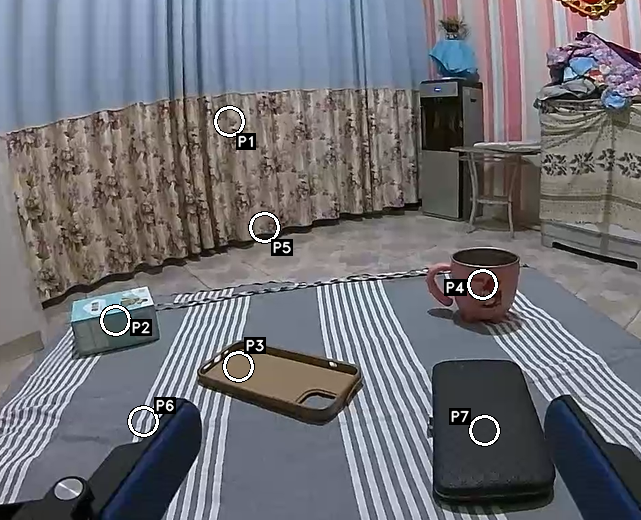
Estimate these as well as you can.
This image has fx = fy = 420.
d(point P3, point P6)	113 mm
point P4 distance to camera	419 mm
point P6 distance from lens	322 mm
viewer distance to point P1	2372 mm
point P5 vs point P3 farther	Point P5
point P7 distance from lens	257 mm
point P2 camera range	444 mm
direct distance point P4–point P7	196 mm
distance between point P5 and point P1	714 mm
